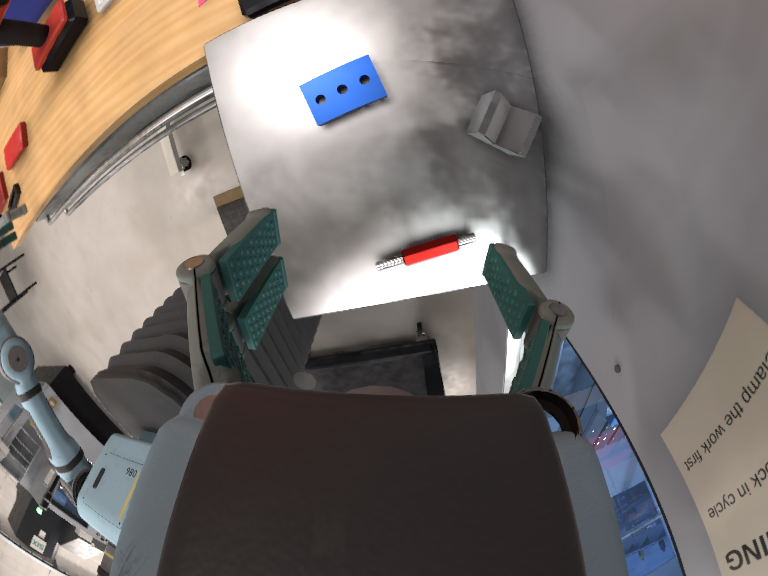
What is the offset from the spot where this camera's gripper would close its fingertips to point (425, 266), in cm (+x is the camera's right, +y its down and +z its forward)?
(4.6, -1.2, 18.9)

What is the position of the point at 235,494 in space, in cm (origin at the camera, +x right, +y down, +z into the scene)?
(-1.0, 1.4, 1.5)

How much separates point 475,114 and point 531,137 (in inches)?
2.28

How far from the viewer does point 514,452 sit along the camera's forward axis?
0.060 ft

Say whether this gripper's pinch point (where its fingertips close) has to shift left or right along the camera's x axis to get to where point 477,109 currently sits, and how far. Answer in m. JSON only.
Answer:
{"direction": "right", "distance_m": 0.089}

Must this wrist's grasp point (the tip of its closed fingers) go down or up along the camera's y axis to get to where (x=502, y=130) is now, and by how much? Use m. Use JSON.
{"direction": "up", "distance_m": 0.133}

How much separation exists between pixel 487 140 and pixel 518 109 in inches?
1.74

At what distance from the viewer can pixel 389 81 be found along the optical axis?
0.226m

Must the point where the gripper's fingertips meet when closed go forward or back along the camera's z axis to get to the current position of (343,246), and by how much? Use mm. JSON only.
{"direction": "forward", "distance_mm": 179}

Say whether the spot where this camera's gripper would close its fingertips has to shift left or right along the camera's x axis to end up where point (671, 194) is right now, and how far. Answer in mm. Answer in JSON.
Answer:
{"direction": "right", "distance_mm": 169}

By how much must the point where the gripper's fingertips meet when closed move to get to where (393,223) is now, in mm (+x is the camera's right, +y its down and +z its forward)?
(10, -55, 166)

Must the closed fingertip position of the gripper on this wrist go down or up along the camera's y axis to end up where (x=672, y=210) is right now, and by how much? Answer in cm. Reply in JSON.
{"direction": "up", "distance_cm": 3.4}

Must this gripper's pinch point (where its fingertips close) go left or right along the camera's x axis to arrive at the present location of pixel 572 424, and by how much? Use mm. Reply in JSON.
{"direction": "right", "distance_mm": 36}

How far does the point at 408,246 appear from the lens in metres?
0.310

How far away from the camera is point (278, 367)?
2.168 feet

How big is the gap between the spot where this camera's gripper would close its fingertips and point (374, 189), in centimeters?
17.2

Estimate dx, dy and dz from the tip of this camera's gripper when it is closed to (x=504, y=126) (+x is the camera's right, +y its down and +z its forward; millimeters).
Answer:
(112, -137, 92)

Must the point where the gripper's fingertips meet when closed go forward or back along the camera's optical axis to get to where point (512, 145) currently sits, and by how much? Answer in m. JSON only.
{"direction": "forward", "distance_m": 0.091}

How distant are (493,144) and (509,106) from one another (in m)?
0.042

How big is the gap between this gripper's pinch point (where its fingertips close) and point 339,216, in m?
0.180
